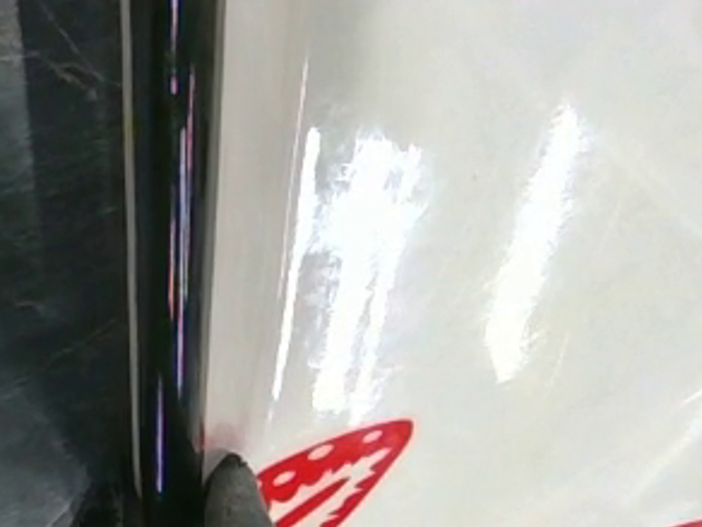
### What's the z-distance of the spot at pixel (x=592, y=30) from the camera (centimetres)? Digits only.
13.7

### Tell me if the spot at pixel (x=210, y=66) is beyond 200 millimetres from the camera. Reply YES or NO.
NO

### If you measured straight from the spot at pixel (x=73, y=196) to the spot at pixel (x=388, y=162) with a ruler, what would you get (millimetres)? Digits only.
42

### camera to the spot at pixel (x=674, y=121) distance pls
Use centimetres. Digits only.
15.7

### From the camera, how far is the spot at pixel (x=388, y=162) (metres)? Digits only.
0.134

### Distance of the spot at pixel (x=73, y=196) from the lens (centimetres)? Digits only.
11.1

